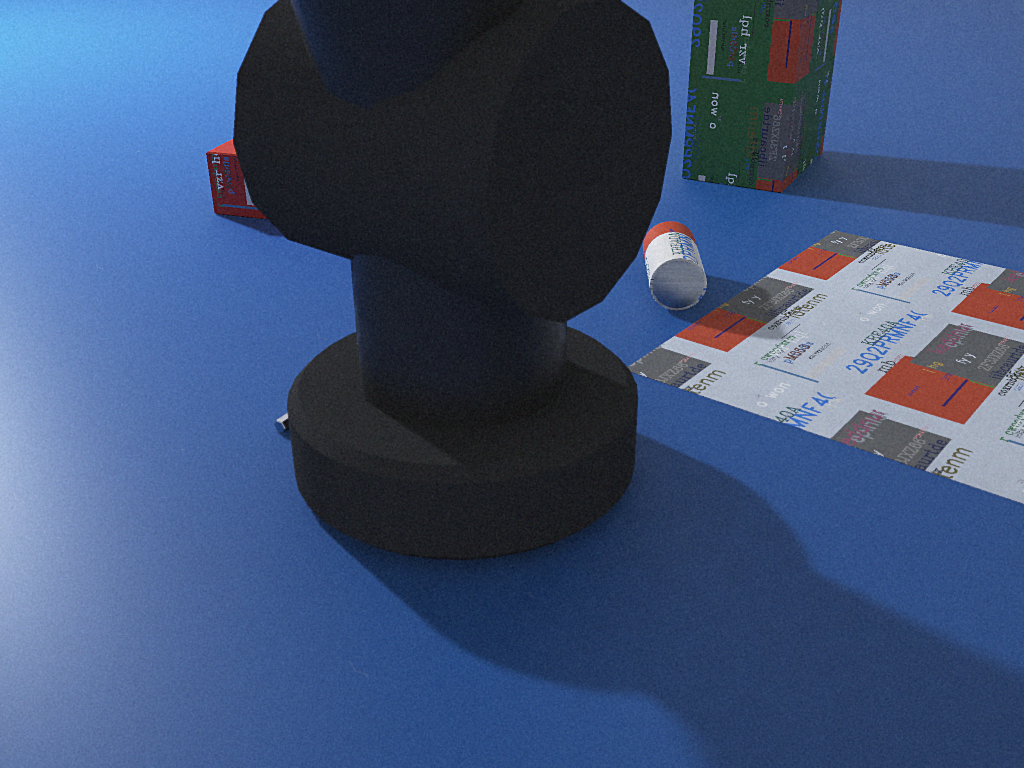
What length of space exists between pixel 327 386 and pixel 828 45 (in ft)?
1.491

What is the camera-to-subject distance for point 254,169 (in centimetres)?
33.0

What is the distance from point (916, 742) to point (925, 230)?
1.276 ft

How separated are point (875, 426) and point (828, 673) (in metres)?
0.141

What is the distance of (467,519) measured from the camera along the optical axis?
0.328m

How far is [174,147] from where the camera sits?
751 millimetres

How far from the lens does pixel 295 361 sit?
0.462 m

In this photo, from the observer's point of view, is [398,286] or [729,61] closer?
[398,286]

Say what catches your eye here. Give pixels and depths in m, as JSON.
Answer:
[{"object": "battery", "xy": [674, 266], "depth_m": 0.495}]

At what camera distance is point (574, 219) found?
1.014ft

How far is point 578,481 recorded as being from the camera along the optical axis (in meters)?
0.337

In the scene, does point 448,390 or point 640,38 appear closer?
point 640,38

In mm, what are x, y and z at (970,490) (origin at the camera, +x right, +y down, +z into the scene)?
(157, 36, 373)

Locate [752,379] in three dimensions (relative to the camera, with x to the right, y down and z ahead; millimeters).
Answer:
(98, -2, 445)

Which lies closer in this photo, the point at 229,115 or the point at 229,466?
the point at 229,466

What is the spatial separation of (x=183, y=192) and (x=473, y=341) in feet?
1.308

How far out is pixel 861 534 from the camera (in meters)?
0.351

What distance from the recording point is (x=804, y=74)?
0.640m
